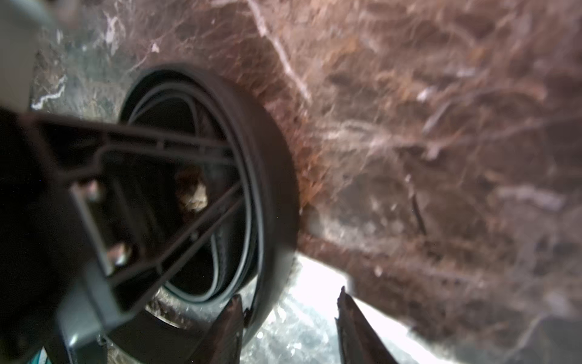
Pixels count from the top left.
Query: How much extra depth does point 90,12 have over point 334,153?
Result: 0.080 m
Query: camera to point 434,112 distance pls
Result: 0.076 m
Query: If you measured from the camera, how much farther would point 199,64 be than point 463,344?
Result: 0.044 m
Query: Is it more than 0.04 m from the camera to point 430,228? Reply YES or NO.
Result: YES
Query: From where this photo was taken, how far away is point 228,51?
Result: 0.115 m
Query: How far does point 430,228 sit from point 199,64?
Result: 0.149 m
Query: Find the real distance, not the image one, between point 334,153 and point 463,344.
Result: 0.090 m
